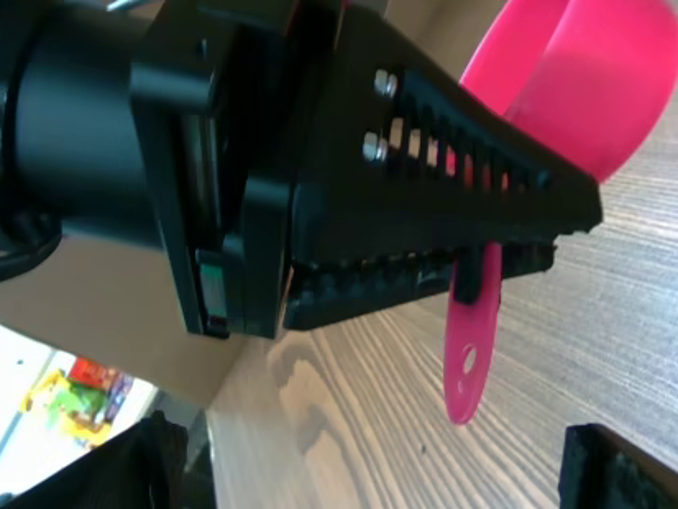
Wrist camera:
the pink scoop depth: 0.144 metres
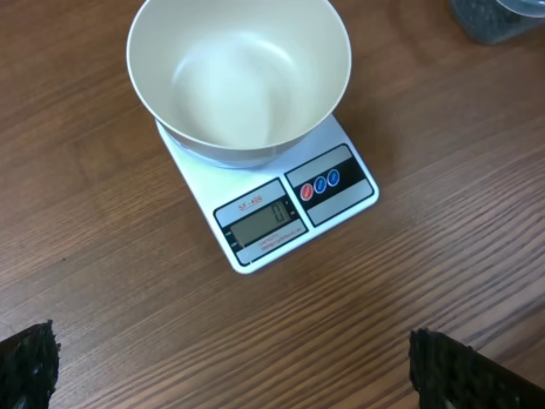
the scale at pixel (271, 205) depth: 0.334 metres
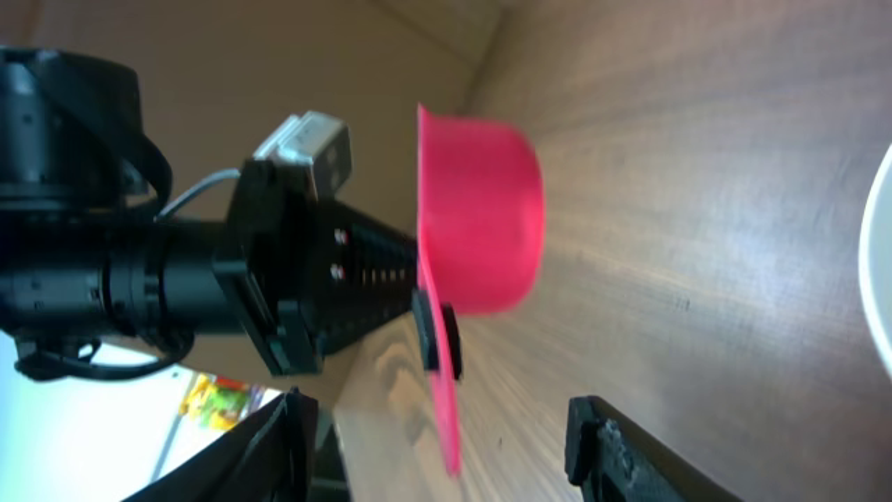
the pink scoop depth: 0.152 metres
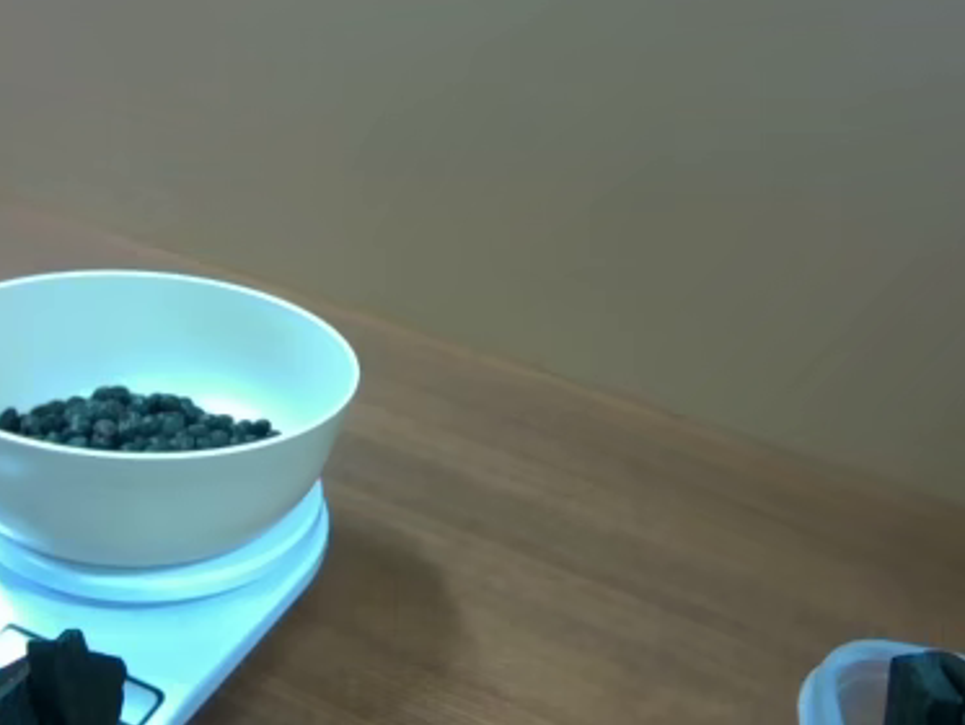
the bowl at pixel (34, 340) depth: 0.370 metres
